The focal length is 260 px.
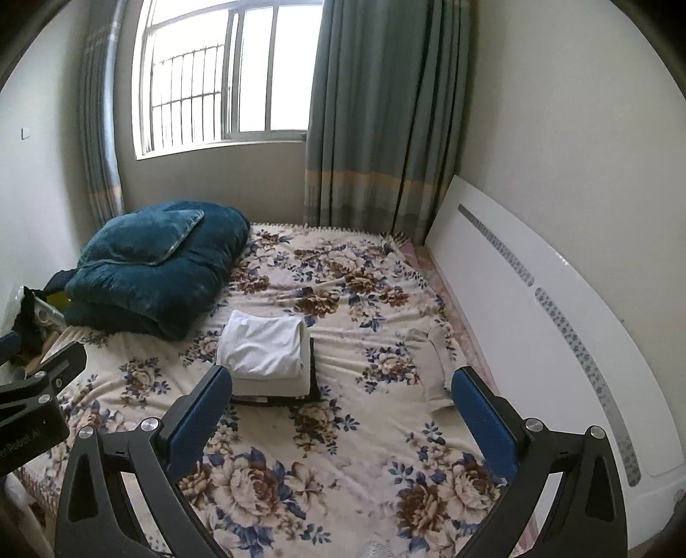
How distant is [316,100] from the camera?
1.100 m

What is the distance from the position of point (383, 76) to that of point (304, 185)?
0.785 metres

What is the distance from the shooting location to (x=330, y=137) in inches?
48.59

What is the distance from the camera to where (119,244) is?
79.0 cm

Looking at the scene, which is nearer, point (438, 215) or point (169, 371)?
point (169, 371)

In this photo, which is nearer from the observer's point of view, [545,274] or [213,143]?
[545,274]

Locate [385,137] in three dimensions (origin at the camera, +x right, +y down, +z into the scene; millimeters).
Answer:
(245, -868, 1255)

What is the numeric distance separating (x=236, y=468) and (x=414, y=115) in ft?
5.455

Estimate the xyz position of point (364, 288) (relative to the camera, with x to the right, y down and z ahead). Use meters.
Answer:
(0.095, -0.023, 1.062)

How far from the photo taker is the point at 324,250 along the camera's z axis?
1.254m

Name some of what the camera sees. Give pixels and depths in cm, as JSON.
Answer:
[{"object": "white headboard panel", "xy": [536, 318], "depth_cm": 65.5}]

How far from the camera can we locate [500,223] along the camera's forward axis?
89.2cm

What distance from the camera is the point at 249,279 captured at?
1.038 m

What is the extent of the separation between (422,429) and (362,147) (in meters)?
1.339

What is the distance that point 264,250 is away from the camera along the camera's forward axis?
47.81 inches

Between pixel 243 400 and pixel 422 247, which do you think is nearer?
pixel 243 400

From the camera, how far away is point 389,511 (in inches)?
17.57

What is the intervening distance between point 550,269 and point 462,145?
0.984 metres
